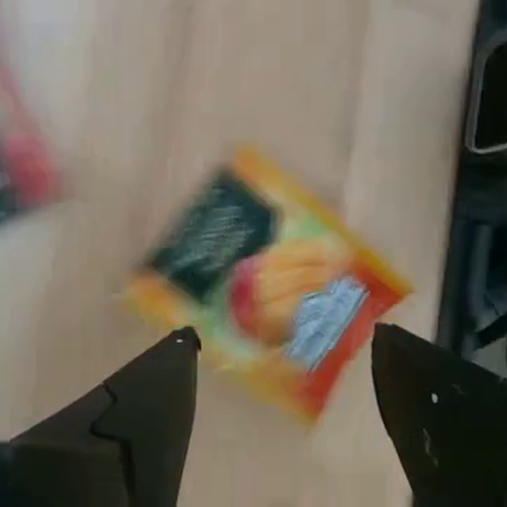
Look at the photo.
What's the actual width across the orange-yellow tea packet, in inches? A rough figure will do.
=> About 3 inches.
